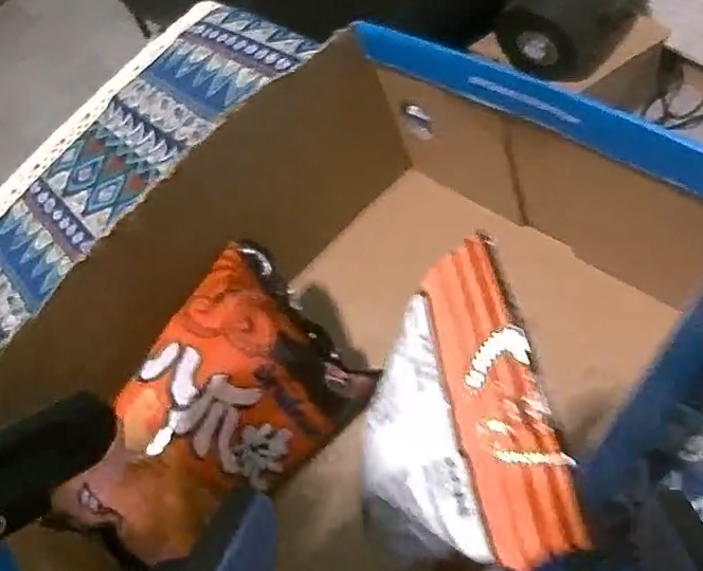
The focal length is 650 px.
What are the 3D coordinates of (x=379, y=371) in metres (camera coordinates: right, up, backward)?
(0.014, -0.042, -0.321)

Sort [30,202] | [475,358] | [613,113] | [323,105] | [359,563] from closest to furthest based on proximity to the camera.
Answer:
[475,358] < [613,113] < [359,563] < [323,105] < [30,202]

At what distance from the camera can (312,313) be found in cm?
36.9

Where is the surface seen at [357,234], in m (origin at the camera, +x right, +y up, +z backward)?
(0.003, 0.031, -0.390)

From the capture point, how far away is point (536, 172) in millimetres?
303

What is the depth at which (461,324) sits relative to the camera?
0.17 metres

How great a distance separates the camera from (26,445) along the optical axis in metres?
0.11

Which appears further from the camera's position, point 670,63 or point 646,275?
point 670,63

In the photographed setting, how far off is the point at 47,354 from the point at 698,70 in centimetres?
90.9

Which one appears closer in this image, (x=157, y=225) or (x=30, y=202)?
(x=157, y=225)

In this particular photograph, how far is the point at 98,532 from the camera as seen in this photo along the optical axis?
0.27 metres

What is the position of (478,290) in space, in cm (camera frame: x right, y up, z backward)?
(3.4, -0.1, -17.2)

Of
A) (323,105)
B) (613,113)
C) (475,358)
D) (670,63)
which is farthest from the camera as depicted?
(670,63)

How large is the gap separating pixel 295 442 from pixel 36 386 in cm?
13.2

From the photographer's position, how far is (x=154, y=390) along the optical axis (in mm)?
279

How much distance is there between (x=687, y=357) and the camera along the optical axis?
0.703 feet

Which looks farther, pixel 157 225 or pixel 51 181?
pixel 51 181

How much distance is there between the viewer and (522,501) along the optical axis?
0.14 meters

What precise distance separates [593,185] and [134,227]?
0.21 metres

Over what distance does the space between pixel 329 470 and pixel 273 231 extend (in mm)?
132

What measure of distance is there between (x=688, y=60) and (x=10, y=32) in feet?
6.23

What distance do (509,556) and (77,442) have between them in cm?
9.5

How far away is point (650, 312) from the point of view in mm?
298
